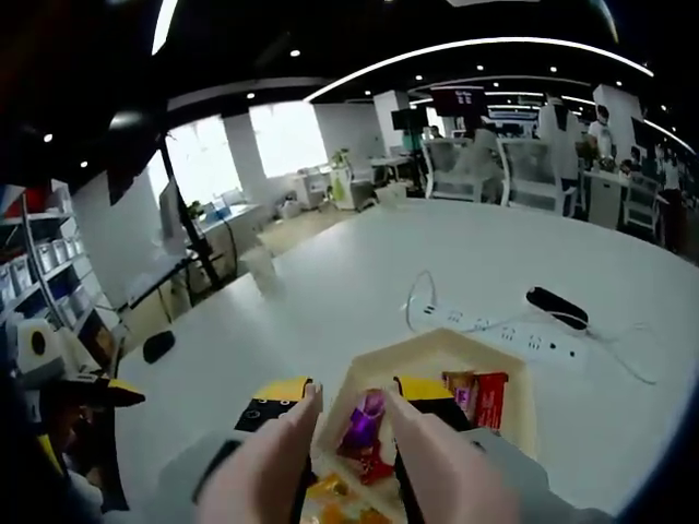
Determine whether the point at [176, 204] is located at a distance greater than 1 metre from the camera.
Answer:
Nope
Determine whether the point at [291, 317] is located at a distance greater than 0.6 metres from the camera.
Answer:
Nope
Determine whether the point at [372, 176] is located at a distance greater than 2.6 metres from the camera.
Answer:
Yep
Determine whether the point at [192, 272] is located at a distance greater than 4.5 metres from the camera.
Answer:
Nope
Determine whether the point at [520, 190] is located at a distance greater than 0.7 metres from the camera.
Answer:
Yep
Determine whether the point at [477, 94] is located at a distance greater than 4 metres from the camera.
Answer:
Nope
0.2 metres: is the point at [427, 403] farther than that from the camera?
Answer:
Nope
